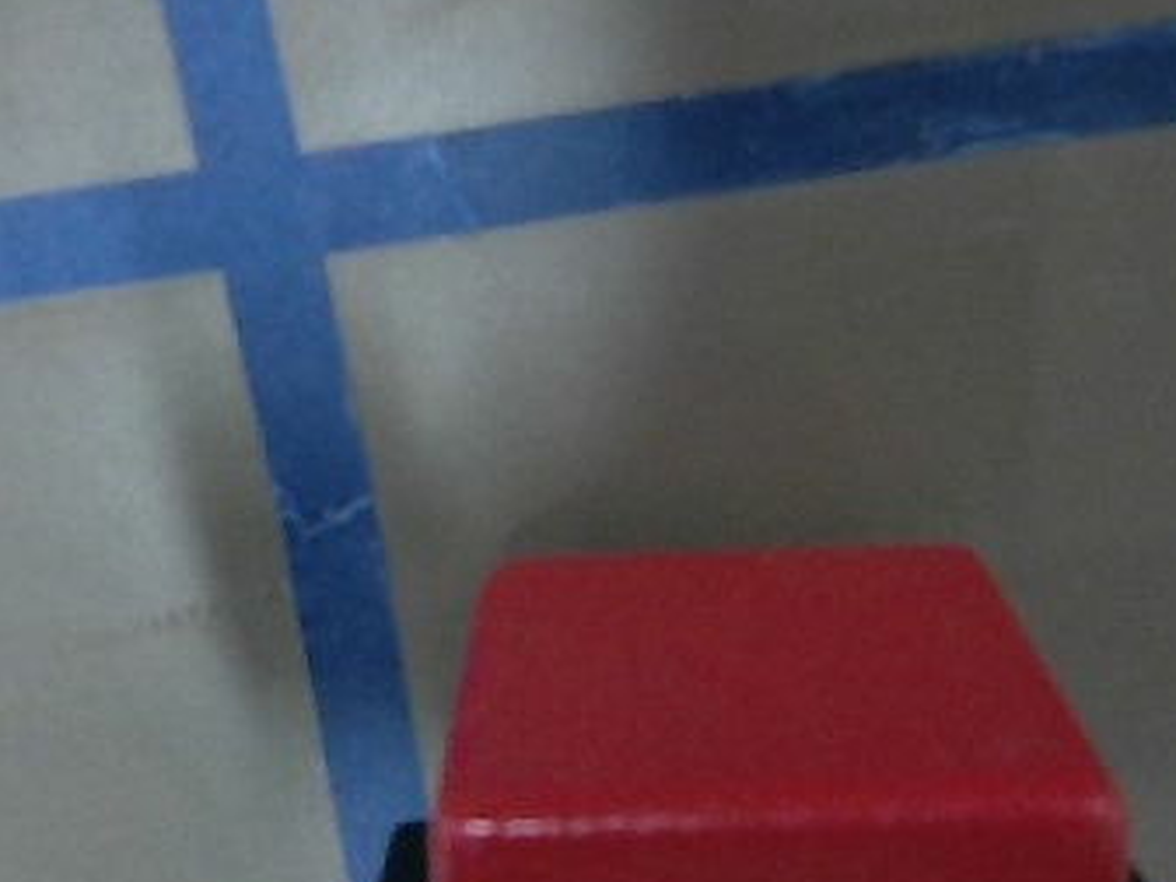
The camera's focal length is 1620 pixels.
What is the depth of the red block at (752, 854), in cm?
11.7
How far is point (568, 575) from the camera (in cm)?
15.5
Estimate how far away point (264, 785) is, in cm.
17.3
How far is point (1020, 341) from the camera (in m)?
0.163
